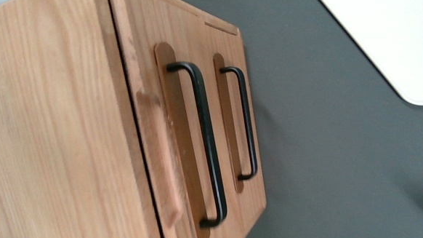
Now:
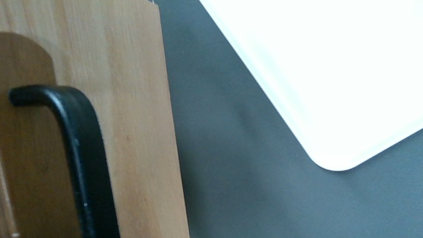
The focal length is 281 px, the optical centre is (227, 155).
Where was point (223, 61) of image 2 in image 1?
[323, 30]
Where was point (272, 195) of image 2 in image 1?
[365, 133]
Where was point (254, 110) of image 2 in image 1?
[350, 67]
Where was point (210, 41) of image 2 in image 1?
[312, 14]
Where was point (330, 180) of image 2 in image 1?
[416, 115]
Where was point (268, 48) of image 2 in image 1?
[365, 16]
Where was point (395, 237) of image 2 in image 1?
out of view
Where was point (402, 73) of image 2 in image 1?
out of view
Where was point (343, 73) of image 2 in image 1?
out of view
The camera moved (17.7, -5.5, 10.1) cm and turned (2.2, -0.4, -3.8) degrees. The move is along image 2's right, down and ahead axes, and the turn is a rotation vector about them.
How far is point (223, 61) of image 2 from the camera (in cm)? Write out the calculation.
Match in image 1: (323, 30)
Lens distortion: small
With the camera's turn undone = (323, 30) rotated by (-2.2, 0.4, 3.8) degrees = (331, 49)
Shift in x = 331 − 223 = 108 px
Pixels from centre = 331 − 227 = 104 px
Depth = (focal length × move right − pixels from centre × move ahead) / shift = (281 × 17.7 − 104 × 10.1) / 108 = (4973.7 − 1050.4) / 108 = 3923.3 / 108 = 36.3 cm
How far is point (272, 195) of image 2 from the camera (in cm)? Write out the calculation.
Match in image 1: (365, 133)
Lens distortion: small
With the camera's turn undone = (365, 133) rotated by (-2.2, 0.4, 3.8) degrees = (368, 153)
Shift in x = 368 − 272 = 96 px
Pixels from centre = 368 − 227 = 141 px
Depth = (focal length × move right − pixels from centre × move ahead) / shift = (281 × 17.7 − 141 × 10.1) / 96 = (4973.7 − 1424.1) / 96 = 3549.6 / 96 = 37.0 cm
